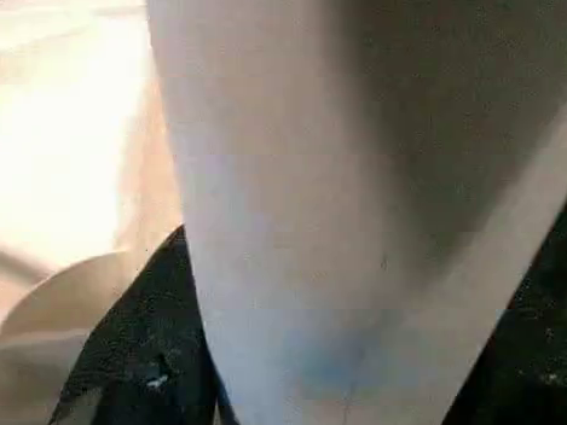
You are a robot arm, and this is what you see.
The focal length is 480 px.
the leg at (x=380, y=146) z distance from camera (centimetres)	4.4
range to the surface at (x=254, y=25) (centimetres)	4.0
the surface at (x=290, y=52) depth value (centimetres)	4.1
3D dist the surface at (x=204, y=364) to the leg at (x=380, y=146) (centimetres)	4.6
